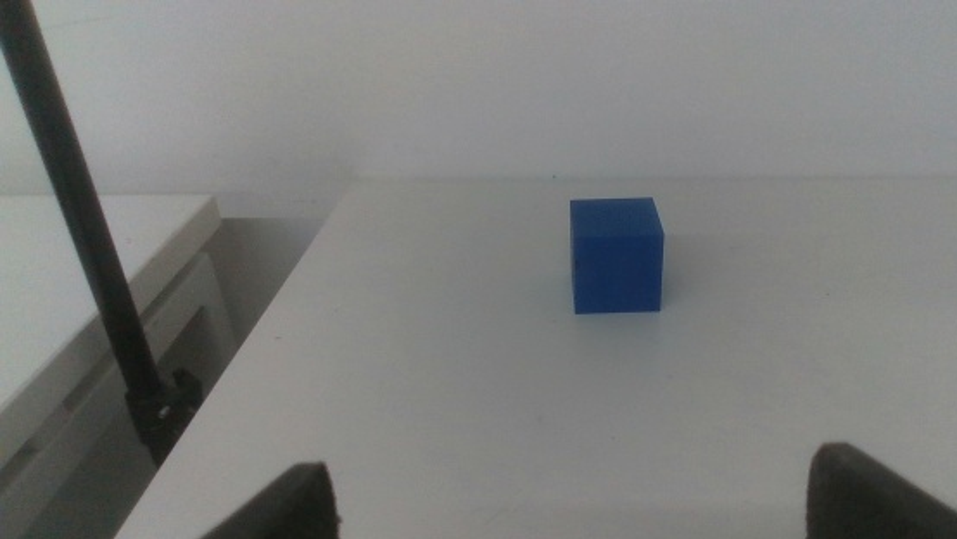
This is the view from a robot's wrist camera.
Question: What's the range from the camera to the dark rod (cm)? No need to be exact.
Answer: 38 cm

Question: how far away is the blue cube from the camera in this shot
[cm] No need to be exact.
Answer: 44 cm

Question: Before I do anything, I need to know how wide the blue cube is. [cm] No need to be exact.
Answer: 5 cm

